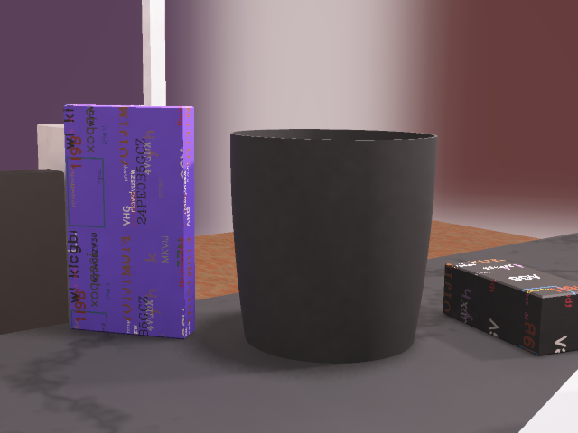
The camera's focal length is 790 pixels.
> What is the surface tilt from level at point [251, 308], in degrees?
83 degrees
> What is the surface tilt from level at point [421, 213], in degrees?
87 degrees
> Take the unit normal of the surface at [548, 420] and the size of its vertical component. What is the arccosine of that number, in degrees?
0 degrees
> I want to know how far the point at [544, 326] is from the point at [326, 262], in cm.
10 centimeters
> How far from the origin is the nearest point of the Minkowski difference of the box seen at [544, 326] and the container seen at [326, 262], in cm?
3 centimeters
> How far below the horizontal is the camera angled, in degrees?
9 degrees
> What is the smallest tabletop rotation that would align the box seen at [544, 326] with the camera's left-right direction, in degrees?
66 degrees
